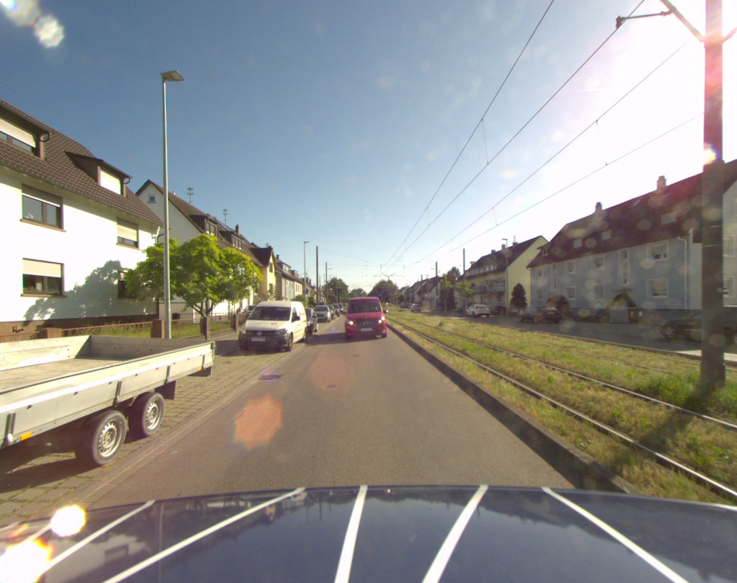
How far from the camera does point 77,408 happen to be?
2980 mm

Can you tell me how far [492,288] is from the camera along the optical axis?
56.8m

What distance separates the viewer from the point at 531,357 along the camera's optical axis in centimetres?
1013

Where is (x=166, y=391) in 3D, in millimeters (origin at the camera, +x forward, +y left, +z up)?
(4467, 2600, -1291)

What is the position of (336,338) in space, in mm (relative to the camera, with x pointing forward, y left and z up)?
(17687, 1655, -2393)

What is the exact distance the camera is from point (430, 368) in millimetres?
9031

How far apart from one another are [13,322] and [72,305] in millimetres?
2612

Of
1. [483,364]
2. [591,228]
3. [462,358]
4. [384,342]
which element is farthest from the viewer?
[591,228]

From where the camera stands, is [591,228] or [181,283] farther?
[591,228]

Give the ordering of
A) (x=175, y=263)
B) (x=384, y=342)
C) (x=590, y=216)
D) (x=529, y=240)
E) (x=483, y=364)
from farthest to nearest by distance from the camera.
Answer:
1. (x=529, y=240)
2. (x=590, y=216)
3. (x=175, y=263)
4. (x=384, y=342)
5. (x=483, y=364)

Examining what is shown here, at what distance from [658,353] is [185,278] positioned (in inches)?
762

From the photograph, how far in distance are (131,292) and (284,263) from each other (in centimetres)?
4441

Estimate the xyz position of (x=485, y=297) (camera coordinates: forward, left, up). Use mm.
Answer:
(58204, -18975, -1134)

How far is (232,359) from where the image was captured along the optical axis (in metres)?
10.9

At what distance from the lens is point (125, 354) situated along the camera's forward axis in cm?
580

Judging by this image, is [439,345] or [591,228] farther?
[591,228]

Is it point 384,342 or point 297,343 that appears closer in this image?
point 297,343

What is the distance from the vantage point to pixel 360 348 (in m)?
13.5

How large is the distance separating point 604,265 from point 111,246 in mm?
38460

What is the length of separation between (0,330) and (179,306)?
1387 cm

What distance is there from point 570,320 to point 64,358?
31127mm

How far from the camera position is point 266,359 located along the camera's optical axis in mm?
11114

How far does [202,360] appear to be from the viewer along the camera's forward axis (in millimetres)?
5583
